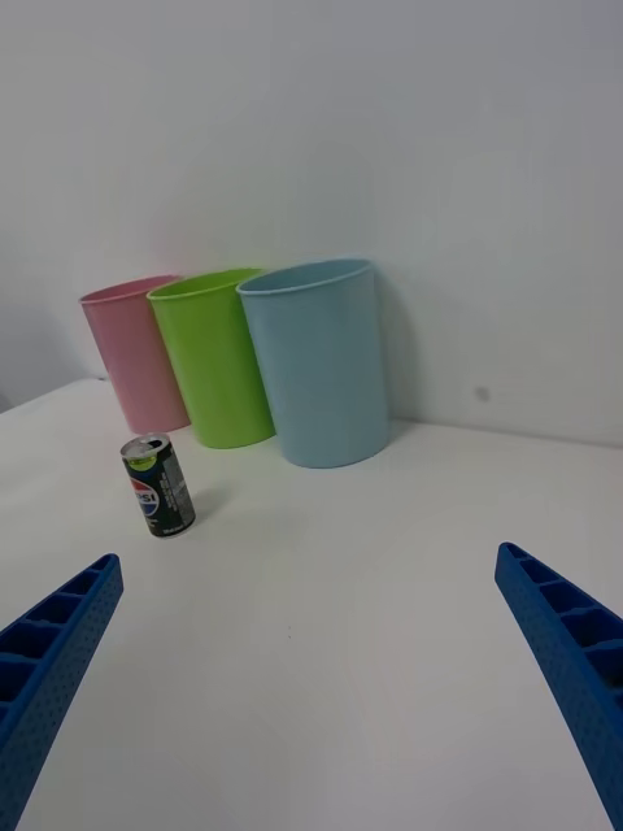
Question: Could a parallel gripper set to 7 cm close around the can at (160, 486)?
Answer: Yes

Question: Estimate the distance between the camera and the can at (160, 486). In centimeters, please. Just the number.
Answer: 52.4

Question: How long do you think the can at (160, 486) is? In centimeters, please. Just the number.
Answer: 11.3

